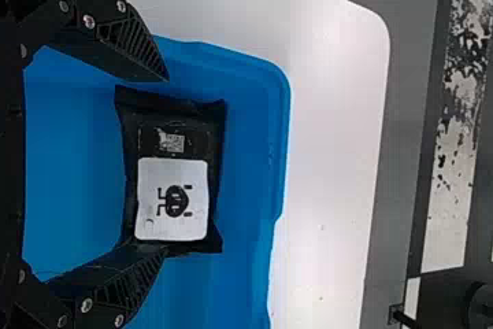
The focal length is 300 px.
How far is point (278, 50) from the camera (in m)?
0.301
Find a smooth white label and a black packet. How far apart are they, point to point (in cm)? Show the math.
Smooth white label: at (171, 183), depth ≈ 22.7 cm
Black packet: at (174, 126), depth ≈ 23.0 cm
Offset across the image ≈ 4.3 cm
Depth offset = 23.0 − 22.7 = 0.3 cm
Distance = √(offset across the image² + depth offset²) = √(4.3² + 0.3²) = 4.3 cm
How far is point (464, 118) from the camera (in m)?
1.709
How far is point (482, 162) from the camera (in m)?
1.829
